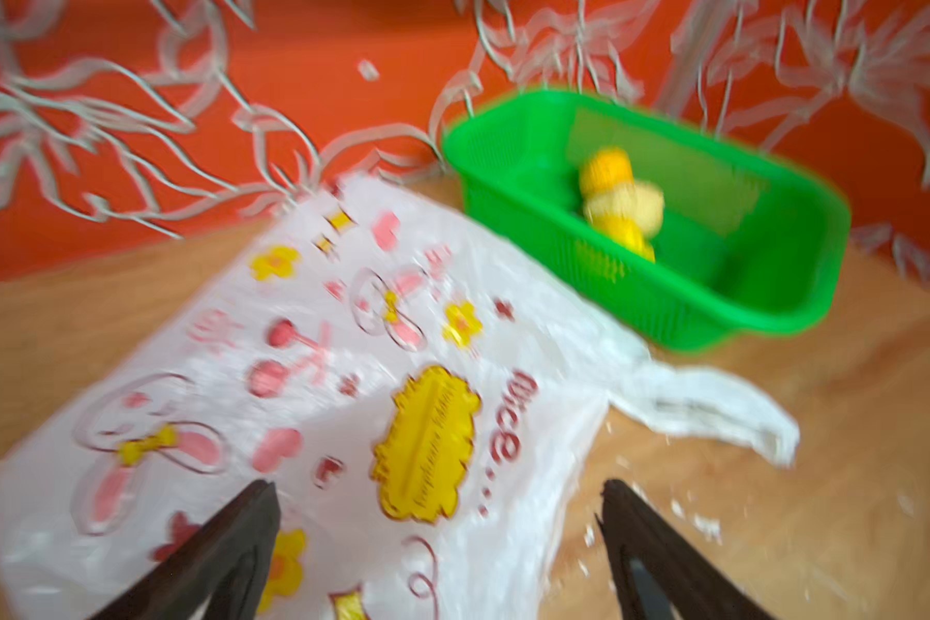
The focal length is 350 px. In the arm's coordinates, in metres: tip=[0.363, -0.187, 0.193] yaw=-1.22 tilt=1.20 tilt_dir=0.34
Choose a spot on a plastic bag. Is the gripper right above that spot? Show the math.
Plastic bag: pixel (387, 369)
Going straight down, the gripper lands at: (436, 570)
Offset right in the picture ≈ -0.037 m
Offset up in the picture ≈ 0.114 m
Picture right, in the arm's axes = (cos(yaw), sin(yaw)) = (cos(-1.22), sin(-1.22)) = (0.344, -0.939)
Picture up, in the arm's axes = (-sin(yaw), cos(yaw)) = (0.939, 0.344)
Move = offset right · picture right + offset up · picture up = -0.037 · (0.344, -0.939) + 0.114 · (0.939, 0.344) = (0.094, 0.074) m
Goal = tip + move = (0.363, -0.187) + (0.094, 0.074) = (0.457, -0.113) m
Distance to move = √(0.094² + 0.074²) = 0.120 m
Lined up (within 0.02 m)? 0.120 ≥ 0.02, so no
